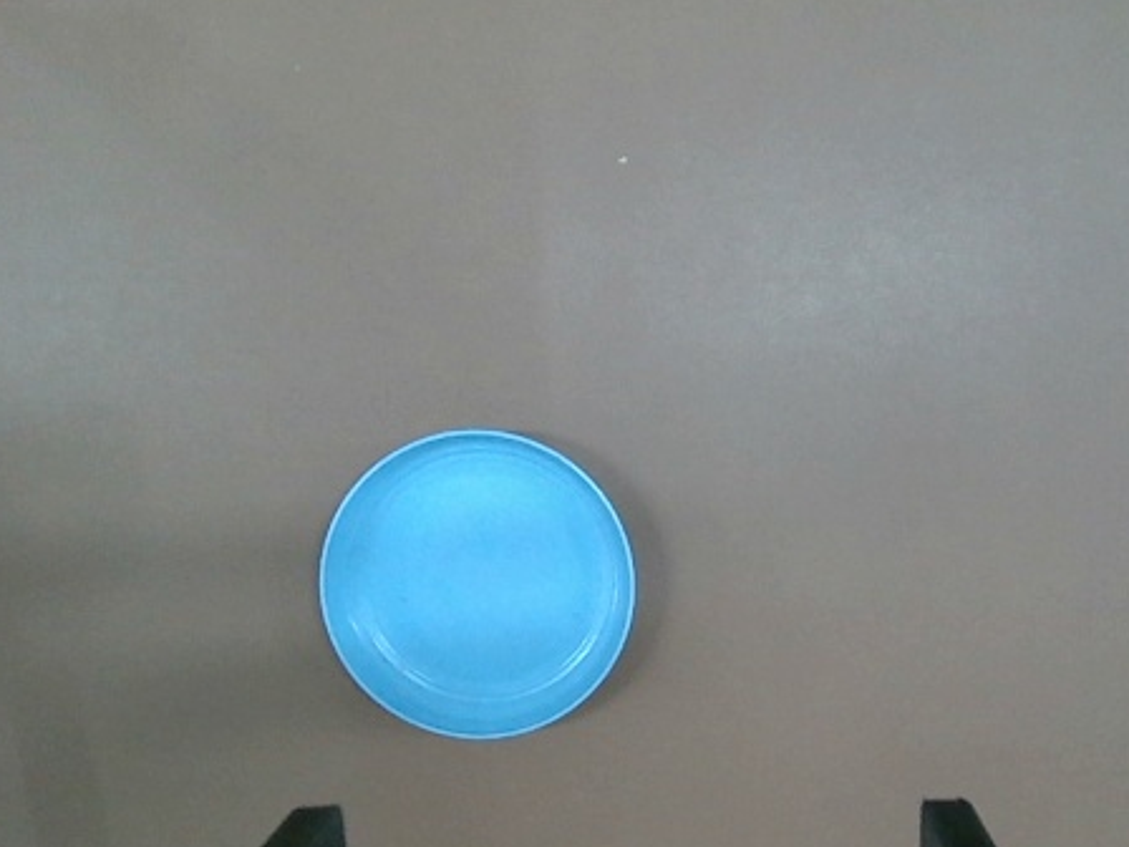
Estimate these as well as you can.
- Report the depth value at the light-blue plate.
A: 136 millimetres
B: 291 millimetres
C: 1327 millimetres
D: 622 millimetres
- D: 622 millimetres
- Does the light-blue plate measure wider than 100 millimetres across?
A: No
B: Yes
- B: Yes
